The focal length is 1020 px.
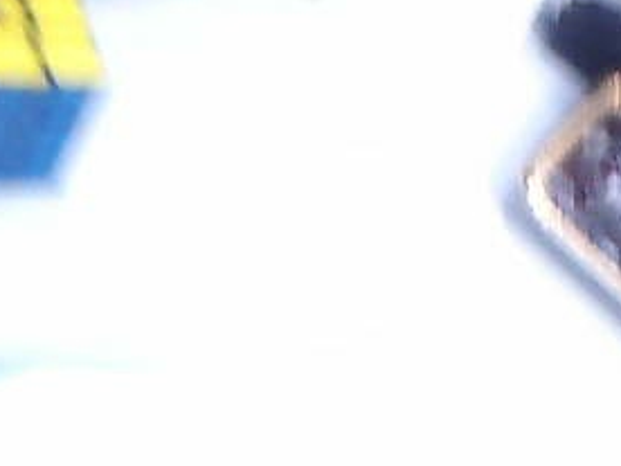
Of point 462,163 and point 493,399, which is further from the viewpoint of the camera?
point 462,163

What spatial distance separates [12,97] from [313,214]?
12.8 cm

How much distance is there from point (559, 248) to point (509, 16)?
0.467 feet

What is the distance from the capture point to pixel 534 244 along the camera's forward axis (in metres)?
0.430

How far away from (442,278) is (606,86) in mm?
153

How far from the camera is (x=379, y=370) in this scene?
1.164 ft

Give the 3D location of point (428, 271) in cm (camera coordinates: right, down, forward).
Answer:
(4.6, 1.5, 39.3)

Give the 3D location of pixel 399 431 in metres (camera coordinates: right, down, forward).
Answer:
(0.030, 0.067, 0.345)

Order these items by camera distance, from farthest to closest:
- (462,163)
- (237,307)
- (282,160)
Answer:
1. (462,163)
2. (282,160)
3. (237,307)

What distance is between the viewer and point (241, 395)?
324 millimetres

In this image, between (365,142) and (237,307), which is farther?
(365,142)

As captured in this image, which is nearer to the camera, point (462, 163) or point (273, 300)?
point (273, 300)

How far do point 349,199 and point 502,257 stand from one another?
0.072 metres

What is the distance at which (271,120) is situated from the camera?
0.398 m

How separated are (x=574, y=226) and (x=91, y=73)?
0.710 ft

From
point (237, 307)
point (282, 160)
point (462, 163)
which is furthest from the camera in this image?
point (462, 163)

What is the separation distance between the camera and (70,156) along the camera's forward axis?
344 millimetres

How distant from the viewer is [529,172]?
42.7 cm

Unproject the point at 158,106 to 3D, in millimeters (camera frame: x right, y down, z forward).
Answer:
(-56, -46, 375)

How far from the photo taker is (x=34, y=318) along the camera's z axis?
306 millimetres

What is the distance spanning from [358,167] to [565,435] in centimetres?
12.9

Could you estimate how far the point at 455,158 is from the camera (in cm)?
43.8

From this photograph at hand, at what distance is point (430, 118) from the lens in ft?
1.458
